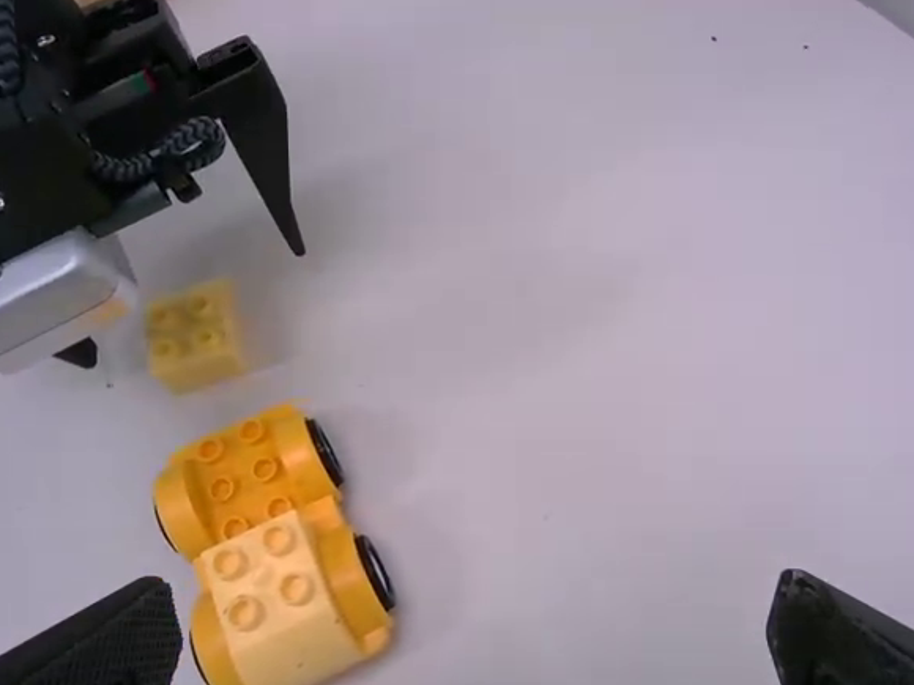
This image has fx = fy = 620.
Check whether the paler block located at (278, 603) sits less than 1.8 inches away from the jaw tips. no
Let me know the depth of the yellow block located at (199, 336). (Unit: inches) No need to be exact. 10 inches
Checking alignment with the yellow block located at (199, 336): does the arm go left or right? left
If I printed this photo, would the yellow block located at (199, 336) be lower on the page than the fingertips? no
